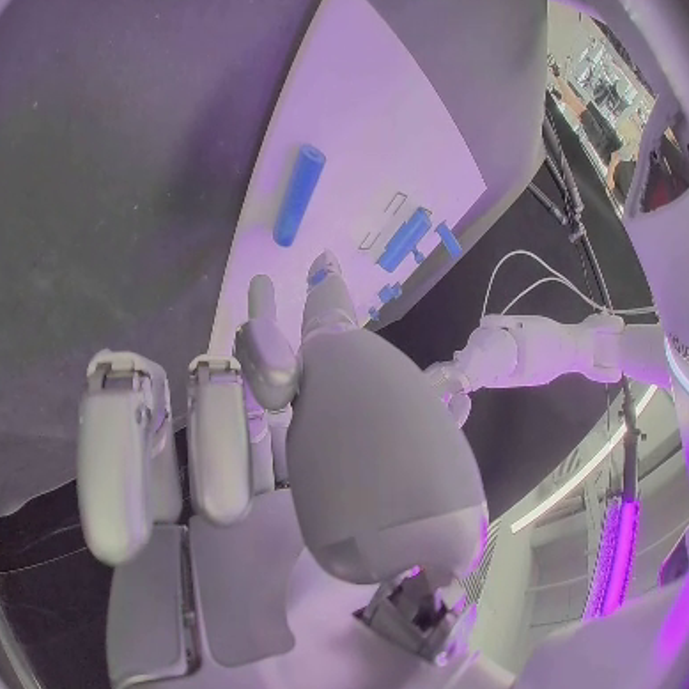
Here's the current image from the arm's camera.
Taking depth into account, what's the distance between the spot at pixel <486, 190> and the spot at pixel <103, 294>? A rough figure will do. about 49 centimetres
Taking depth into account, what's the distance between the spot at pixel <337, 245> and the spot at pixel <496, 339>? A rough figure will do. about 35 centimetres
Taking depth into account, what's the distance between the spot at pixel <286, 77> and the spot at pixel <507, 163>? A rough figure will do. about 40 centimetres
Work out how far the spot at pixel <337, 245> is from the camera's viewpoint. A rough figure will do. about 20 centimetres
how far away is the spot at pixel <486, 190> from the camera in this shot
A rough figure will do. about 34 centimetres
Is the spot at pixel <507, 163> or is the spot at pixel <286, 77> the farther one from the camera? the spot at pixel <507, 163>
What distance is the spot at pixel <496, 339> from the camera at? A rough figure will do. about 39 centimetres
